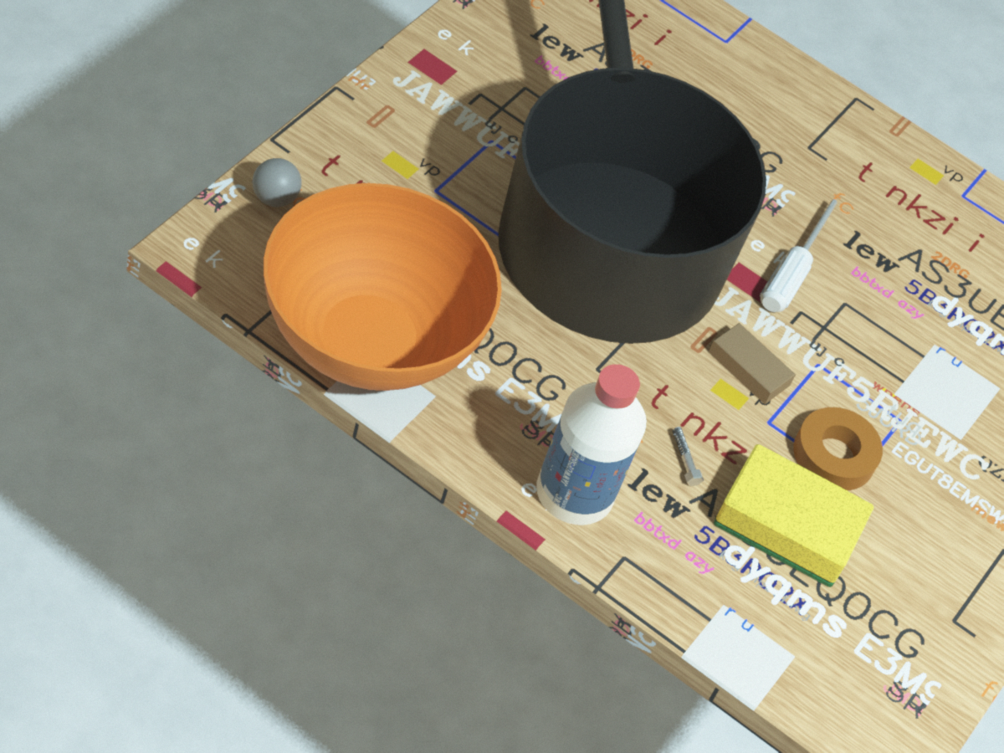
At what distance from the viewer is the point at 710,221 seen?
181.5 centimetres

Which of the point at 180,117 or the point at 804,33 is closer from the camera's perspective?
the point at 180,117

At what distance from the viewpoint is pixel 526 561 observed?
5.302 ft

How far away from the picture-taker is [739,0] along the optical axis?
2.903 metres

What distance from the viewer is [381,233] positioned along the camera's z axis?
5.584 feet

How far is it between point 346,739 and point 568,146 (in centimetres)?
68.5

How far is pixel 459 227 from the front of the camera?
1.678 meters

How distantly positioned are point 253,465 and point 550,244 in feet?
2.423

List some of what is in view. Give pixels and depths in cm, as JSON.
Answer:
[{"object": "bottle", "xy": [592, 448], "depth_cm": 153.8}]

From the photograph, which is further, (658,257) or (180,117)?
(180,117)

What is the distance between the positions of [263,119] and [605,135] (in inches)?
35.17

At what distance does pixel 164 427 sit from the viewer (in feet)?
7.611

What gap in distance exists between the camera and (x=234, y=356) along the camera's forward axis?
2.393 metres

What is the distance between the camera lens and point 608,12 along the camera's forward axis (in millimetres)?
1775

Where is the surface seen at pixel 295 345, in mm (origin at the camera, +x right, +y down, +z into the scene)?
(-154, -23, 1591)

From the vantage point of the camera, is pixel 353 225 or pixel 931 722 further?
pixel 353 225

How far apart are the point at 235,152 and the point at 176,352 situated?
1.020ft

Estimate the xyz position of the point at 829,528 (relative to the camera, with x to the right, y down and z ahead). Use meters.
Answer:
(0.248, 0.115, 1.618)
